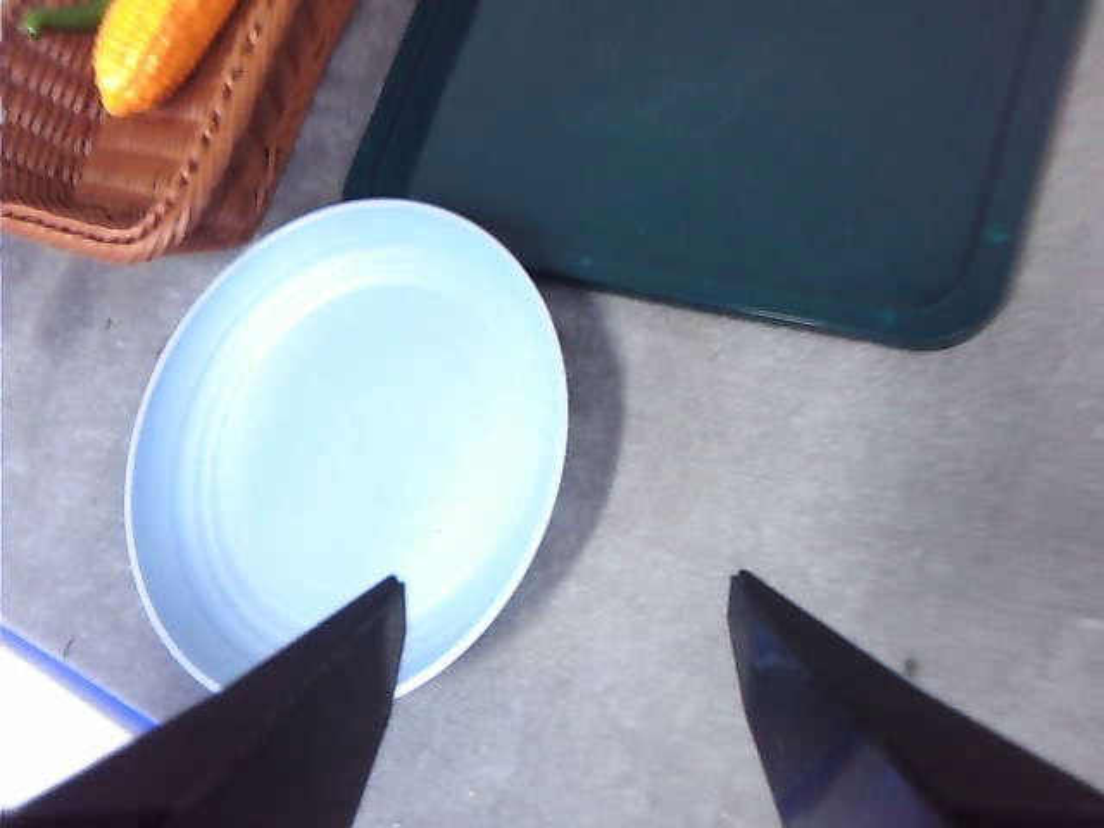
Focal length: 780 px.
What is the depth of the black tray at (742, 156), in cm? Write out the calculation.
True size: about 27.1 cm
Opposite edges: (349, 175), (1041, 175)
Size in the image = 1041 - 349 = 692 px
Distance = focal length * true size / size in the image = 780 * 27.1 / 692 = 30.5 cm
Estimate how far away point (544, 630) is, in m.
0.27
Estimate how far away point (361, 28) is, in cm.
38.6
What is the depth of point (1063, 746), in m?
0.21
